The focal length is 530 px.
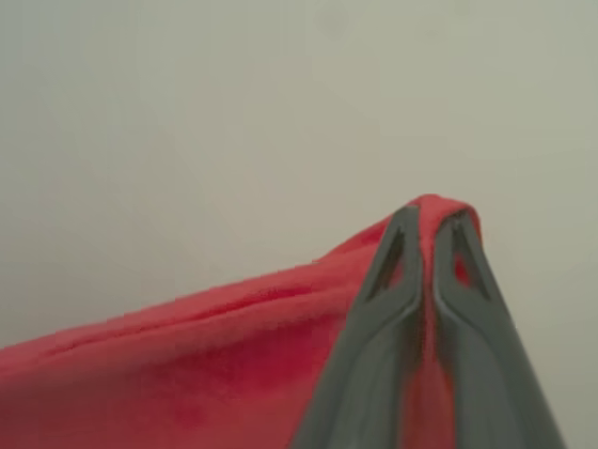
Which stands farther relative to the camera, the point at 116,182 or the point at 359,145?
the point at 116,182

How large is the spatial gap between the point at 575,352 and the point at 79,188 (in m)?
0.296

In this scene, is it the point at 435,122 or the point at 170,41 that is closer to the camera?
the point at 435,122

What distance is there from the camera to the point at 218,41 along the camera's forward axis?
0.287 metres

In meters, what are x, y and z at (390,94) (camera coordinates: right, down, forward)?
(0.045, -0.066, 0.263)

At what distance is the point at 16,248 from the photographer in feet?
1.214

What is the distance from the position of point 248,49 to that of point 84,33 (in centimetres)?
8.9

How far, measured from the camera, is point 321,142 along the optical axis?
283 millimetres

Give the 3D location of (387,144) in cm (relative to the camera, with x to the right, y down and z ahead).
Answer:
(4.5, -4.2, 27.1)

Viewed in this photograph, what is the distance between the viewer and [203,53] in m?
0.291

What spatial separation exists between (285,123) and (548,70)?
0.451 feet

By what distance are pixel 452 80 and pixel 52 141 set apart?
22.6 cm

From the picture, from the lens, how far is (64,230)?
0.354 m

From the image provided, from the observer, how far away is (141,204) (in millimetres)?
331

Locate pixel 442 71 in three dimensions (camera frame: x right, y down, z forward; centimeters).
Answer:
(6.9, -7.6, 25.0)

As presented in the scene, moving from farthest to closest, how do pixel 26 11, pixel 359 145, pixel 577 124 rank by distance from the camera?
pixel 26 11 → pixel 359 145 → pixel 577 124

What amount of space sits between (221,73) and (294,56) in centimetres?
4.0

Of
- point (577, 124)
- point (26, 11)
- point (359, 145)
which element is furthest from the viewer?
point (26, 11)

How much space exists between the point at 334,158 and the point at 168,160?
0.306 feet

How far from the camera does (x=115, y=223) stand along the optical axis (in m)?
0.341

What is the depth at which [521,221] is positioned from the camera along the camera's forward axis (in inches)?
10.17

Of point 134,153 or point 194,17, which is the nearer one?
point 194,17

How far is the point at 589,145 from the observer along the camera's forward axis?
0.770 feet
